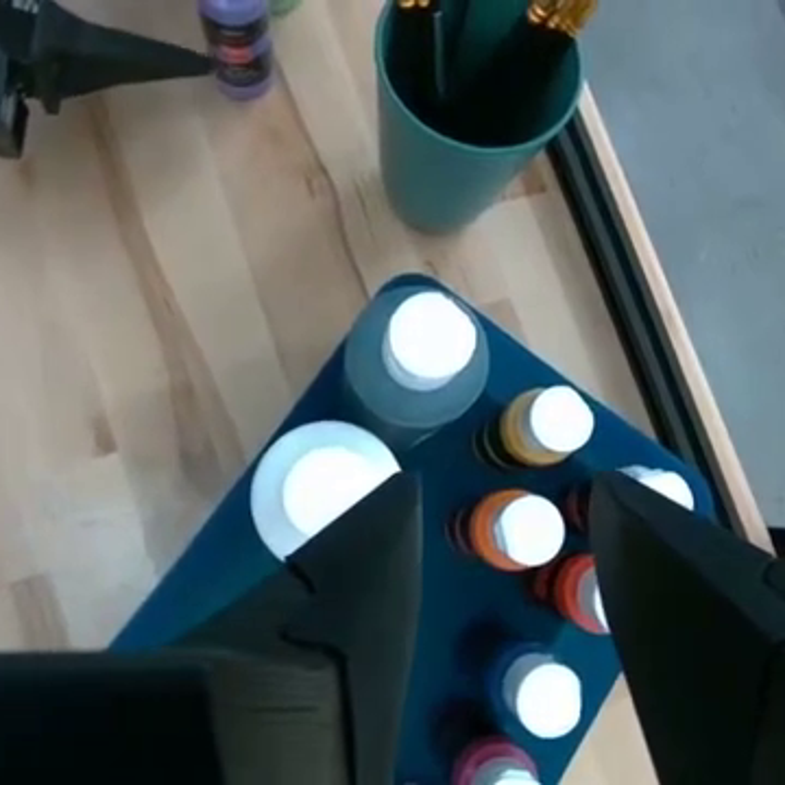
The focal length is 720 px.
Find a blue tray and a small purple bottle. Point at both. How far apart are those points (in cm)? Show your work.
Blue tray: pixel (474, 596), depth: about 36.9 cm
Small purple bottle: pixel (247, 46), depth: about 34.9 cm
Difference across the image: about 29.8 cm
Depth difference = 36.9 - 34.9 = 2.0 cm
Straight-line distance = sqrt(difference across the image^2 + depth difference^2) = sqrt(29.8^2 + 2.0^2) = 29.9 cm
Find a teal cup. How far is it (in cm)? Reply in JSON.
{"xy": [445, 175], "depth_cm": 30.9}
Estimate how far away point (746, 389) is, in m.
1.366
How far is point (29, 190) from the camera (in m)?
0.362
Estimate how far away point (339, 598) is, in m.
0.067
